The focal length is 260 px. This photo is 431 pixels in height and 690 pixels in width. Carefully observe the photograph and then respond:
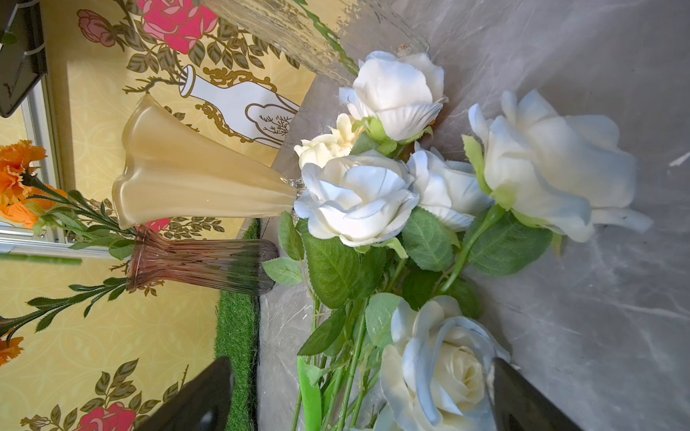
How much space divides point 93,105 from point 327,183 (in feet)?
2.024

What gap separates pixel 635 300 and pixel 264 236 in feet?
1.834

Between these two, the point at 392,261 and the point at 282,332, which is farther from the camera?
the point at 282,332

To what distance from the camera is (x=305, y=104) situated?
543 millimetres

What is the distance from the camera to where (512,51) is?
0.652 feet

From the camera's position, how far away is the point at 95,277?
73.2 centimetres

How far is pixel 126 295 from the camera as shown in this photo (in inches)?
29.46

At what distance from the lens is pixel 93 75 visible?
0.489 m

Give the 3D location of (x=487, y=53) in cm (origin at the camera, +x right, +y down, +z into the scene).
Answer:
(11.8, -12.5, 21.6)

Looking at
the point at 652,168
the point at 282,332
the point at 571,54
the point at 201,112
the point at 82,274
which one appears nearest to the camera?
the point at 652,168

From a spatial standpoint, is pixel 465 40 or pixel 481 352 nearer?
pixel 481 352

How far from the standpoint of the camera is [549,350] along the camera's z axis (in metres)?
0.145

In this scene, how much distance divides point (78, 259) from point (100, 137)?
1.215 ft

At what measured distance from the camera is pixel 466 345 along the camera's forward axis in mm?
156

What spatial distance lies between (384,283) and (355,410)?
0.427ft

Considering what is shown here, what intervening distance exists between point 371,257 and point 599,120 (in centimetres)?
14.4

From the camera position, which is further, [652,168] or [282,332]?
[282,332]

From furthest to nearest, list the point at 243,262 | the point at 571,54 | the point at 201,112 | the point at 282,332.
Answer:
1. the point at 201,112
2. the point at 243,262
3. the point at 282,332
4. the point at 571,54

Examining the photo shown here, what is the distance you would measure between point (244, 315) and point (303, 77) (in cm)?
47.7

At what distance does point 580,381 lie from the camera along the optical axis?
132 mm

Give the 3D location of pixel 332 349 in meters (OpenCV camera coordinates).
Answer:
(-0.009, 0.102, 0.213)

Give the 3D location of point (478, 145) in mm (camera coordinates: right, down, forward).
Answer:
(75, -36, 145)

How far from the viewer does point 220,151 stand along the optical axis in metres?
0.339
